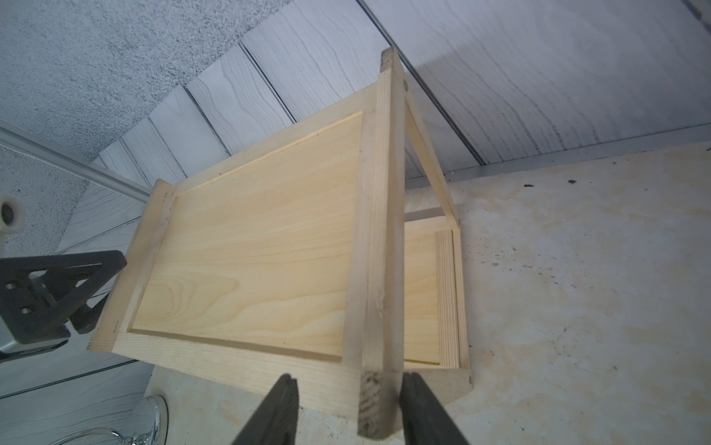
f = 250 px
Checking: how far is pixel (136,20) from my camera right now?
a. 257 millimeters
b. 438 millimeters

a.

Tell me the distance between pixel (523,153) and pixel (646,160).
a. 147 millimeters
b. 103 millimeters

b.

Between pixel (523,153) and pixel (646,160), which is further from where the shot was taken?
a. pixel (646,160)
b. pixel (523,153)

b.

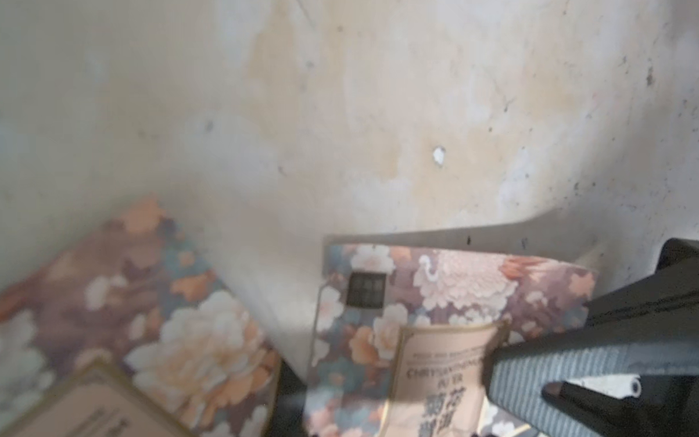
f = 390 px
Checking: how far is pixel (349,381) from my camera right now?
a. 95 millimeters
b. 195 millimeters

a.

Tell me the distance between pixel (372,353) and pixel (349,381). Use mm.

8 millimeters.

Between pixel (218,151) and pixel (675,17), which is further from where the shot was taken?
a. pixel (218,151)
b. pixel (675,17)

b.

